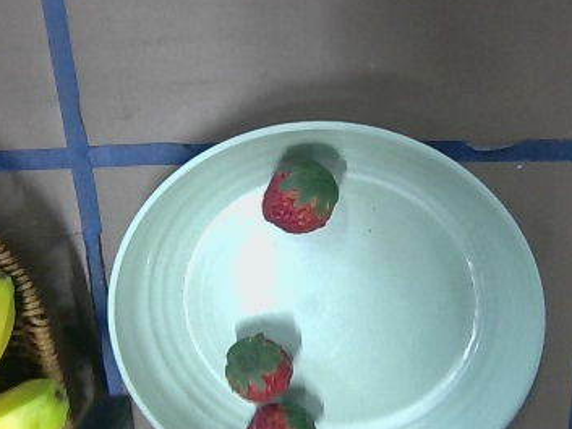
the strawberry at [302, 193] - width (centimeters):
2.7
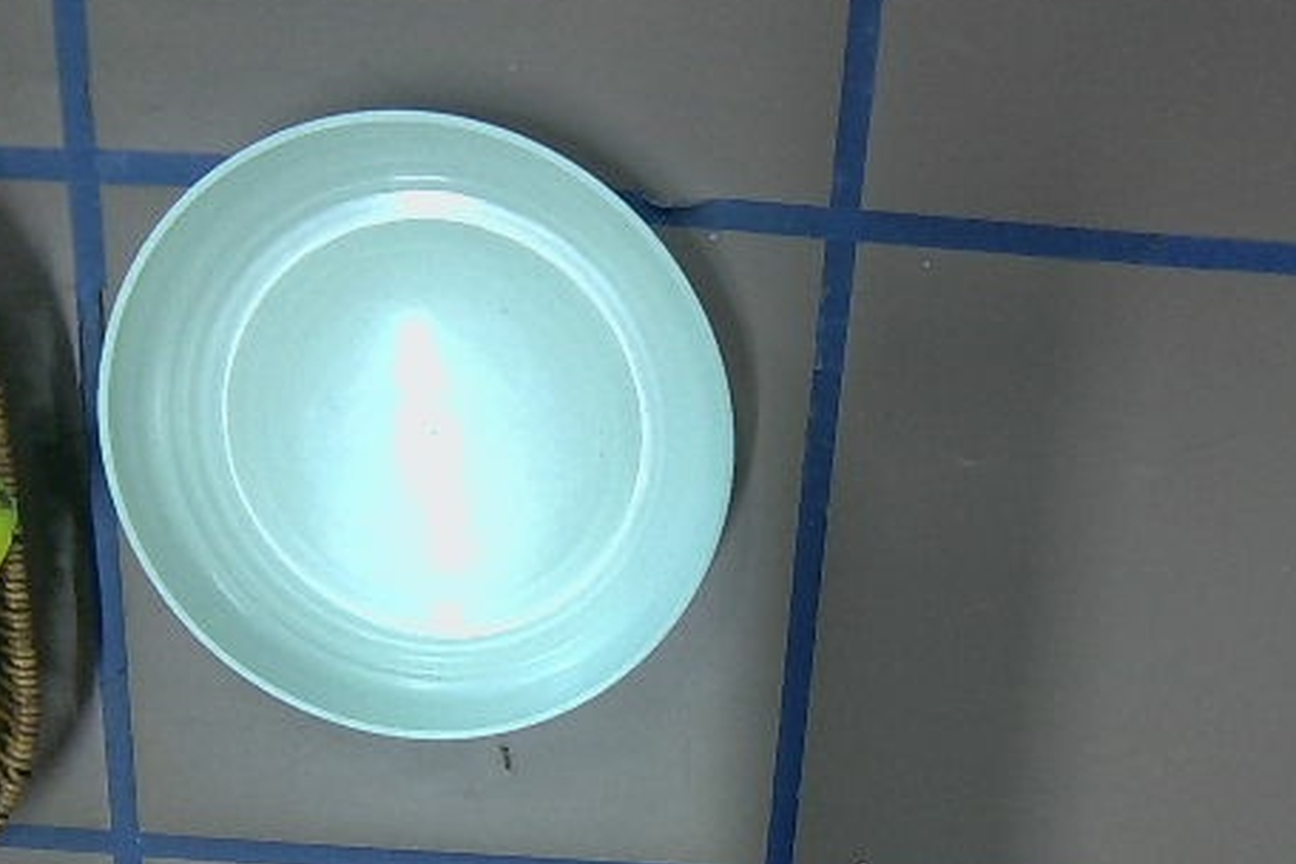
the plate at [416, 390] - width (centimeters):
19.4
